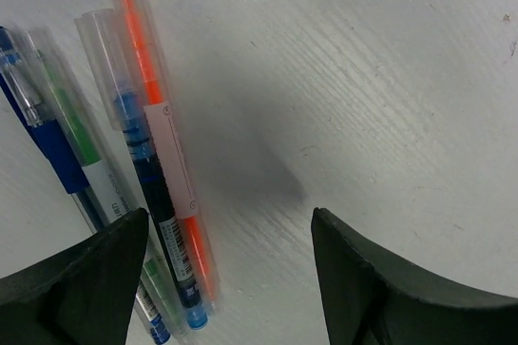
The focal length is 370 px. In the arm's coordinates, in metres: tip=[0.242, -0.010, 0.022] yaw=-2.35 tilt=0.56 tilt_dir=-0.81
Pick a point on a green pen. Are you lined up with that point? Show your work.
Green pen: at (53, 76)
Going straight down, the gripper lands at: (235, 205)
Gap right in the picture ≈ -0.068 m
Gap up in the picture ≈ 0.055 m
Picture right, in the arm's axes = (cos(yaw), sin(yaw)) = (cos(-2.35), sin(-2.35)) = (-0.703, -0.711)
Picture up, in the arm's axes = (-sin(yaw), cos(yaw)) = (0.711, -0.703)
Move = gap right * picture right + gap up * picture up = -0.068 * (-0.703, -0.711) + 0.055 * (0.711, -0.703) = (0.087, 0.010) m
Target = tip + move = (0.242, -0.010) + (0.087, 0.010) = (0.329, 0.000) m
Distance to move = sqrt(0.087^2 + 0.010^2) = 0.088 m
Lined up (within 0.02 m)? 0.088 >= 0.02, so no
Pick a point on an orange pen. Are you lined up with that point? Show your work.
Orange pen: at (142, 54)
Going straight down, the gripper lands at: (235, 205)
Gap right in the picture ≈ -0.034 m
Gap up in the picture ≈ 0.062 m
Picture right, in the arm's axes = (cos(yaw), sin(yaw)) = (cos(-2.35), sin(-2.35)) = (-0.703, -0.711)
Picture up, in the arm's axes = (-sin(yaw), cos(yaw)) = (0.711, -0.703)
Move = gap right * picture right + gap up * picture up = -0.034 * (-0.703, -0.711) + 0.062 * (0.711, -0.703) = (0.068, -0.019) m
Target = tip + move = (0.242, -0.010) + (0.068, -0.019) = (0.310, -0.029) m
Distance to move = sqrt(0.068^2 + (-0.019)^2) = 0.071 m
Lined up (within 0.02 m)? 0.071 >= 0.02, so no
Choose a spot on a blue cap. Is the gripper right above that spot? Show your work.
Blue cap: at (197, 318)
Going straight down, the gripper lands at: (235, 205)
Gap right in the picture ≈ -0.018 m
Gap up in the picture ≈ -0.054 m
Picture right, in the arm's axes = (cos(yaw), sin(yaw)) = (cos(-2.35), sin(-2.35)) = (-0.703, -0.711)
Picture up, in the arm's axes = (-sin(yaw), cos(yaw)) = (0.711, -0.703)
Move = gap right * picture right + gap up * picture up = -0.018 * (-0.703, -0.711) + (-0.054) * (0.711, -0.703) = (-0.026, 0.051) m
Target = tip + move = (0.242, -0.010) + (-0.026, 0.051) = (0.216, 0.041) m
Distance to move = sqrt((-0.026)^2 + 0.051^2) = 0.057 m
Lined up (within 0.02 m)? 0.057 >= 0.02, so no
